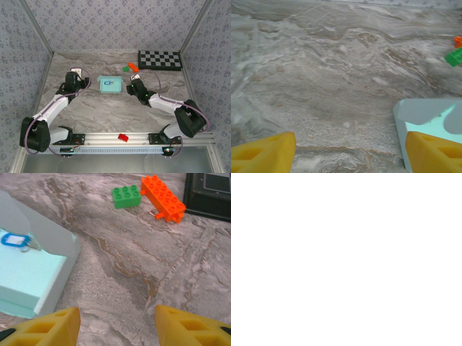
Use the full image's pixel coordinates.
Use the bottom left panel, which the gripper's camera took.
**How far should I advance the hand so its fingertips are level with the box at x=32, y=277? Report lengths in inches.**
approx. 3.9 in

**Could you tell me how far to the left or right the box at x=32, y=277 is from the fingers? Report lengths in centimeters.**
11.9 cm left

